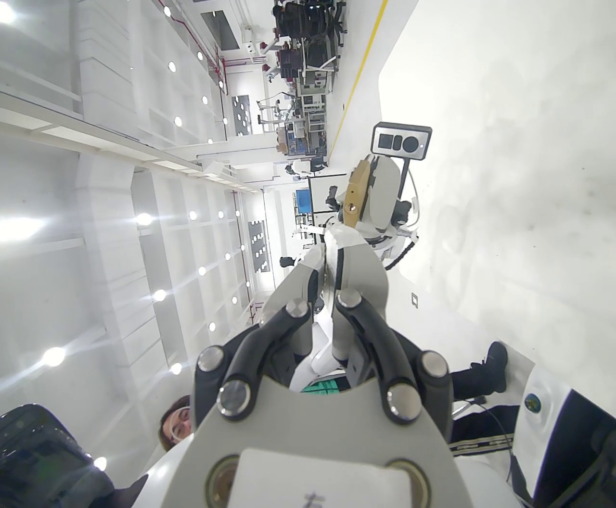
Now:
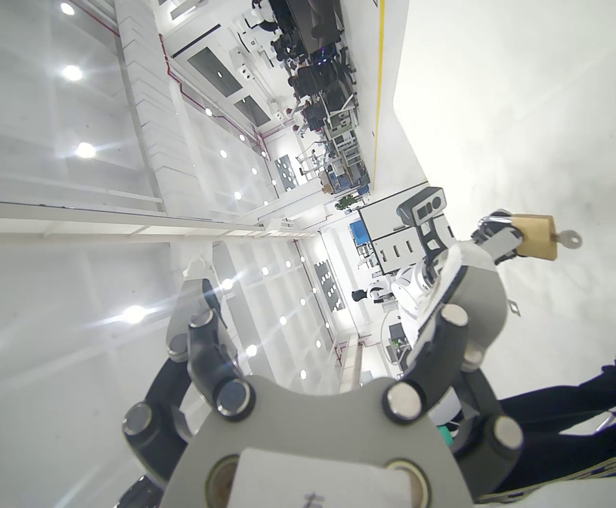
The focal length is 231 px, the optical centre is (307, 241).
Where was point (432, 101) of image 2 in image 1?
[418, 85]
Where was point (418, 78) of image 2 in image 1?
[414, 55]
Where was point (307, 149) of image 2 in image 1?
[271, 97]
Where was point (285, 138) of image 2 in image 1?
[250, 75]
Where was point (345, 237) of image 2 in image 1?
[287, 203]
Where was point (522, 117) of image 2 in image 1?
[501, 127]
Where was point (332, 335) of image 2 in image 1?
[250, 294]
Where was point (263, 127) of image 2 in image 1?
[228, 53]
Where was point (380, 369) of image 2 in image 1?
hidden
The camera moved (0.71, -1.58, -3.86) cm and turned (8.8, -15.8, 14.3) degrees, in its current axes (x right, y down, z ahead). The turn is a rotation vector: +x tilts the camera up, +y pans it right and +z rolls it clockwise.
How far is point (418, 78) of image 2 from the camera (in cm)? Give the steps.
Match in image 1: (414, 55)
Lens distortion: too large to triangulate
Estimated depth: about 47.0 cm
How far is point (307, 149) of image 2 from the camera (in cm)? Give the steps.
Match in image 1: (271, 97)
Lens distortion: small
Corrected for the turn = (271, 97) rotated by (-8.8, 15.8, -14.3) degrees = (308, 149)
Parallax in x = 308 - 307 = 1 px, too small to triangulate
Estimated depth: about 651.8 cm
